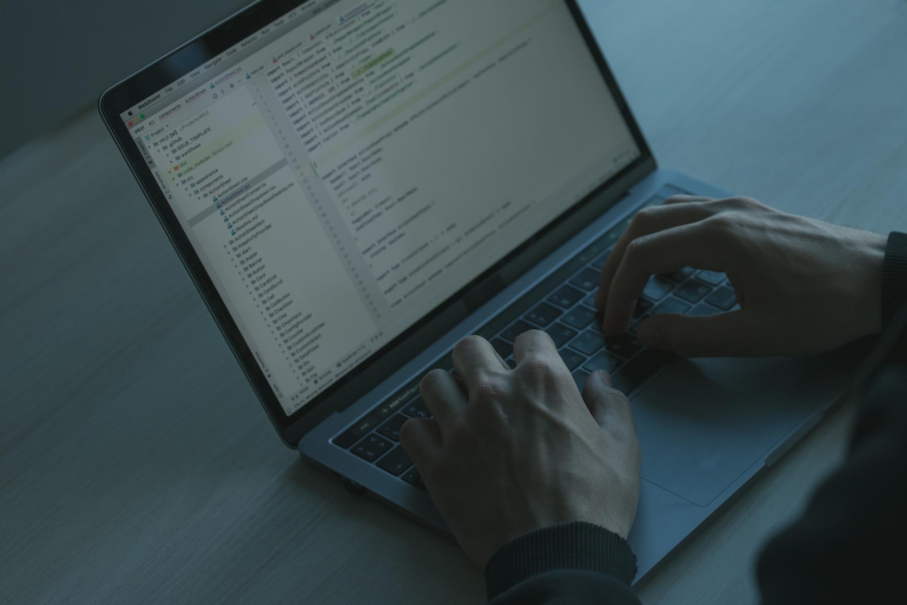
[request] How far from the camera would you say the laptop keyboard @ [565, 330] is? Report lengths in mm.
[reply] about 780 millimetres
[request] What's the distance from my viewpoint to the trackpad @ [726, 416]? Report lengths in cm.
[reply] about 70.8 centimetres
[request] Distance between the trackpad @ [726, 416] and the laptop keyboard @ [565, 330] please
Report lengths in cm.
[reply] about 11.3 centimetres
